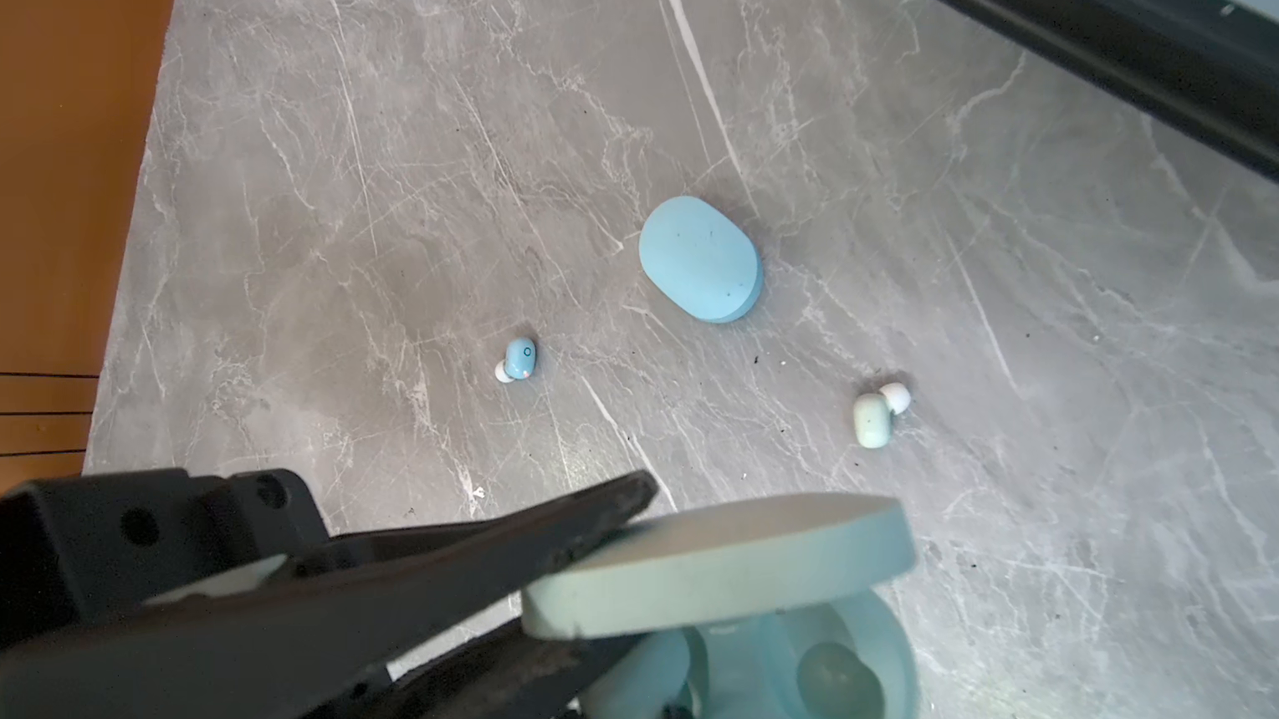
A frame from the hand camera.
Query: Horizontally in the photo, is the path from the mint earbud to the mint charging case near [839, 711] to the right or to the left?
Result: right
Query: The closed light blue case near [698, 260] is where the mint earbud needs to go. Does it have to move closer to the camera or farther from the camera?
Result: farther
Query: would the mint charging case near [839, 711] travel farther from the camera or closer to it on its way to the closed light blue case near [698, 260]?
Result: farther
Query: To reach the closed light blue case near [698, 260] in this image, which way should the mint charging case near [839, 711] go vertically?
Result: up
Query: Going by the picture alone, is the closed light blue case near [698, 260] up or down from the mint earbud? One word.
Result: up
